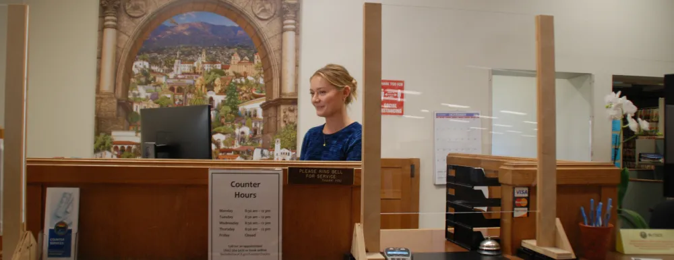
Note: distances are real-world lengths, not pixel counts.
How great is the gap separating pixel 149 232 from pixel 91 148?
251 cm

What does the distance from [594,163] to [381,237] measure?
0.73 meters

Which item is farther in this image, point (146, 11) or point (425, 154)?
point (146, 11)

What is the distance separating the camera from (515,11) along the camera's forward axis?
11.9 feet

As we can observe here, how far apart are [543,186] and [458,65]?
41 centimetres

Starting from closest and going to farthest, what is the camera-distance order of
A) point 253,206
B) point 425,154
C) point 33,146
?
point 253,206
point 425,154
point 33,146

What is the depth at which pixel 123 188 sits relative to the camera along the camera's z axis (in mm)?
1086

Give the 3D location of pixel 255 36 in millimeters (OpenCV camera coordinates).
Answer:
(-629, -725, 3395)

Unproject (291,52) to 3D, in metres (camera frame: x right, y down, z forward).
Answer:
(-0.35, -0.60, 3.38)

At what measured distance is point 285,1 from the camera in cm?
340

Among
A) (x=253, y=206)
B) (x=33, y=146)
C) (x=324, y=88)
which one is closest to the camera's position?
(x=253, y=206)

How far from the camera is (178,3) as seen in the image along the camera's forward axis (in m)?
3.37

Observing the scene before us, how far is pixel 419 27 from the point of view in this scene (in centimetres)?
122

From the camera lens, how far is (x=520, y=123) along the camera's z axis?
1258mm

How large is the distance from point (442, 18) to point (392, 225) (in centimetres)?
59

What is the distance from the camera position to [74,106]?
127 inches

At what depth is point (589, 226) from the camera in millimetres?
1233

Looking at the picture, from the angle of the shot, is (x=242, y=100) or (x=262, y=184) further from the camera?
(x=242, y=100)

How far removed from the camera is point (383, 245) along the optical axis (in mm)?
1226

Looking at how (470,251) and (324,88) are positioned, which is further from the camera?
(324,88)

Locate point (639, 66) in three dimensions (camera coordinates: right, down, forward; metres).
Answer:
(1.16, -0.24, 1.68)

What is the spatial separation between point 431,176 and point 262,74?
2.36 meters

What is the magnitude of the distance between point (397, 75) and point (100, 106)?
9.32 feet
